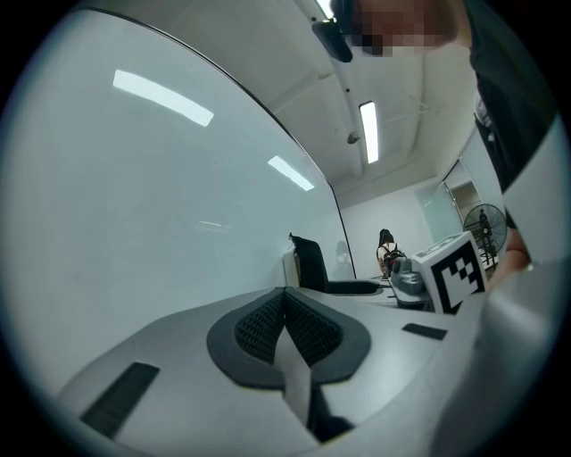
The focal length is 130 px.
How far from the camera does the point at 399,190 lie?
9.136 ft

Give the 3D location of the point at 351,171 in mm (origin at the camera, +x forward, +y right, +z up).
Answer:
(3187, 1717, 1437)

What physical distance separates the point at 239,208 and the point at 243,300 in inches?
3.95

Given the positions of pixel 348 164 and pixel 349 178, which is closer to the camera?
pixel 348 164

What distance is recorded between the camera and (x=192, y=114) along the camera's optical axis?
0.389ft

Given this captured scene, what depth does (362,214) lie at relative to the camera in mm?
3121

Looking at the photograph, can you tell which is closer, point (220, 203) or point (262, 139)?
point (220, 203)

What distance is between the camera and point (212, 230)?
114 millimetres

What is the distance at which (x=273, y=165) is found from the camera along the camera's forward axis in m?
0.252

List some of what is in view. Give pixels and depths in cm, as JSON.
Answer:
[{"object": "eraser", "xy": [310, 262], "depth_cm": 14.8}]

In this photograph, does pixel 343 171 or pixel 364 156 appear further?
pixel 343 171

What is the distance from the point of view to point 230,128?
0.174 meters

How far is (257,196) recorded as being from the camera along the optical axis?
18.3 centimetres

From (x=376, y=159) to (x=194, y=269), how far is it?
3.041m

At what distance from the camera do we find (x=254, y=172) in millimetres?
195

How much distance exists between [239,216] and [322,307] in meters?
0.121

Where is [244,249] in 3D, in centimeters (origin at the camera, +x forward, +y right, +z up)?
(13.8, -4.4, -2.4)

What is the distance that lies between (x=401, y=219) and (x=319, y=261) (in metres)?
3.667
